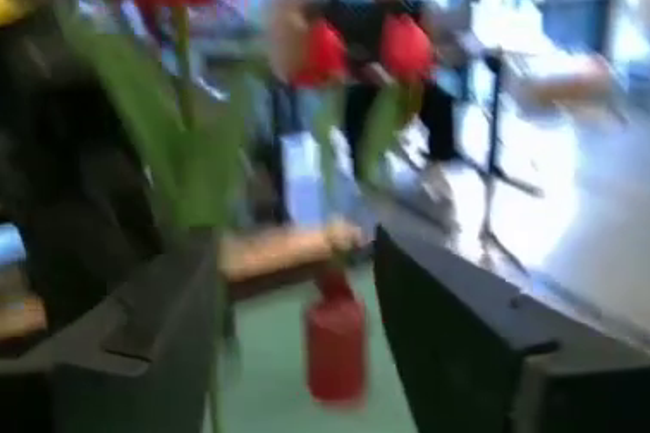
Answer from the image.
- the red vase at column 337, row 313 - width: 5.1 cm
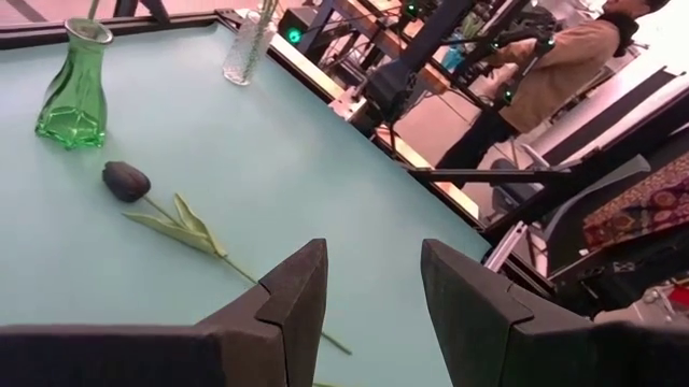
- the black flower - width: 3.2 cm
